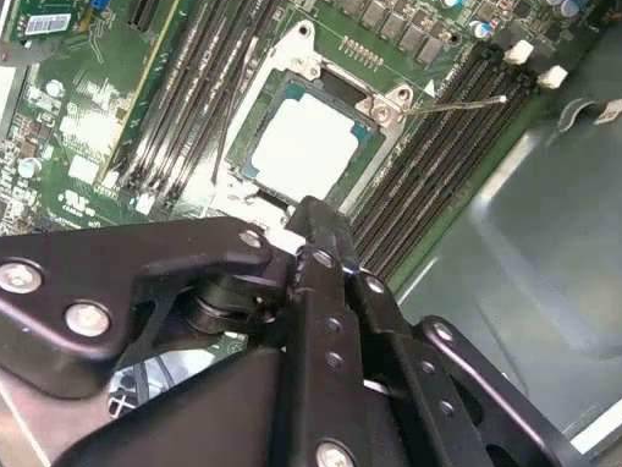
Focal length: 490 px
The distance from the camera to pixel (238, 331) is 11.2 cm.
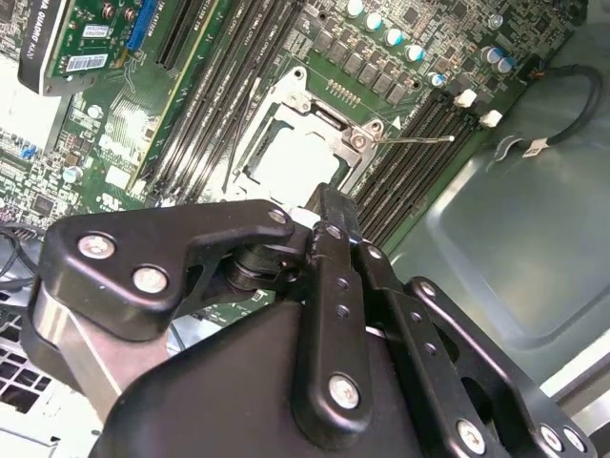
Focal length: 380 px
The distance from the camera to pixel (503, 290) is 17.2 cm.
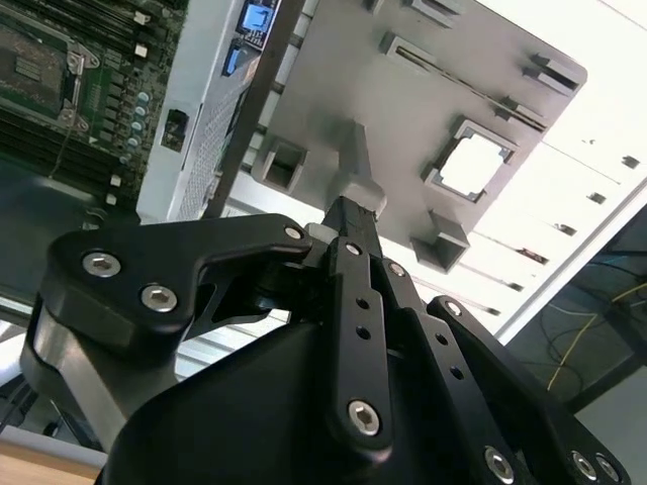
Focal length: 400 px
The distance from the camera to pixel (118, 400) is 6.3 cm.
